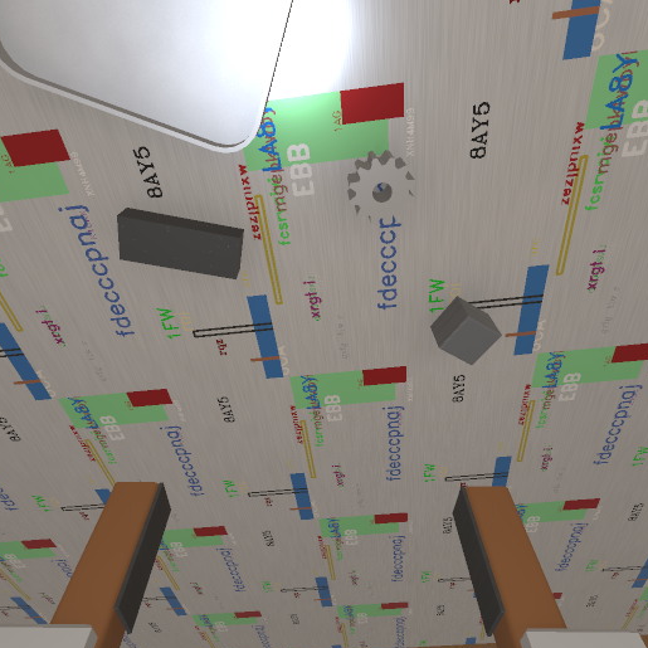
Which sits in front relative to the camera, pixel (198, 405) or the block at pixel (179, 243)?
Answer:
the block at pixel (179, 243)
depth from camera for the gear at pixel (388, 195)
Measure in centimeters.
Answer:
24.7 cm
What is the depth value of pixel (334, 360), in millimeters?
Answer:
330 mm
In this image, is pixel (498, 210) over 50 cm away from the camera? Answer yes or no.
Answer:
no
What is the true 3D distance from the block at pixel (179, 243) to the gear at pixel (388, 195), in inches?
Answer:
5.1 in
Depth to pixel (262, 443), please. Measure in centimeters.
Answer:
37.9 cm
